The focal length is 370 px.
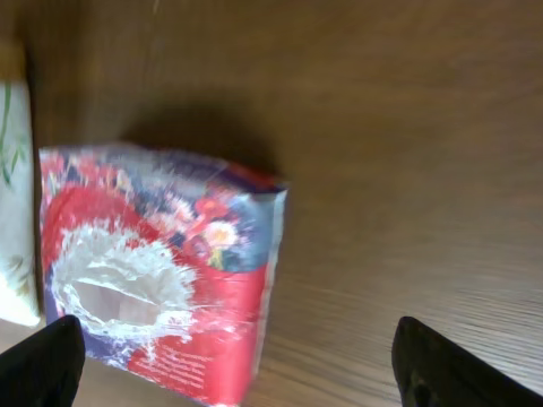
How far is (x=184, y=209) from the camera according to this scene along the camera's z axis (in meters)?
0.16

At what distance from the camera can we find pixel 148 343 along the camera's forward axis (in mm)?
180

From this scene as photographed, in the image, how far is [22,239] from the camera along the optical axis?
0.25 metres

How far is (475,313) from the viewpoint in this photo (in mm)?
198

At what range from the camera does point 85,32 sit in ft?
0.73

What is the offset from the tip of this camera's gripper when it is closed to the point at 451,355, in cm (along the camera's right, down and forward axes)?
(4.5, -0.5, -1.9)

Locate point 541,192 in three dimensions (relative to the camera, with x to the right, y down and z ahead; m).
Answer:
(0.123, -0.005, 0.181)

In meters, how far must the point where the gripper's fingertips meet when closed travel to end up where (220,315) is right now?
0.08

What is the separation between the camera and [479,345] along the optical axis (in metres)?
0.20

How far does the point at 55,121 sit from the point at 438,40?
0.780ft

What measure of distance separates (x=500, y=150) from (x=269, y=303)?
145 mm

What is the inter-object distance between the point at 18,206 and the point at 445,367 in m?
0.27

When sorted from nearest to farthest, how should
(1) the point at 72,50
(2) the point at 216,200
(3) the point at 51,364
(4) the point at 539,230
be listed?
(3) the point at 51,364 → (2) the point at 216,200 → (4) the point at 539,230 → (1) the point at 72,50

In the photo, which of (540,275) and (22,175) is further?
(22,175)

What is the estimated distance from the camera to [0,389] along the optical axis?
60mm

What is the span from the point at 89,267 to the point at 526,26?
0.762 feet

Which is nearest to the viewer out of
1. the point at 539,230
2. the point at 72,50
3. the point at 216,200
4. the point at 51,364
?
the point at 51,364

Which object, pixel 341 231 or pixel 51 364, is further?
pixel 341 231

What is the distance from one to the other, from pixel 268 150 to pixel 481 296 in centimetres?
13.3

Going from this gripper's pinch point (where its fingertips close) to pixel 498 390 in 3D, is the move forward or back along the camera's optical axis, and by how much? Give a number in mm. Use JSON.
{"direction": "back", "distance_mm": 31}

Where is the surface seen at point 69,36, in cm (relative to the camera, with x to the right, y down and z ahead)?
(-13.3, -11.0, 22.7)

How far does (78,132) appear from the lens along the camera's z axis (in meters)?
0.24

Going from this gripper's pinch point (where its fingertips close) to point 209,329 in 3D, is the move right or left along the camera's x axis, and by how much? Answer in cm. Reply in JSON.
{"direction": "left", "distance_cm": 1.9}

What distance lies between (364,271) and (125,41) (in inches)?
7.80

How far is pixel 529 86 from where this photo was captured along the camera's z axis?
0.17 meters

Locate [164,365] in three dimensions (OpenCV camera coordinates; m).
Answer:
(-0.054, 0.083, 0.181)
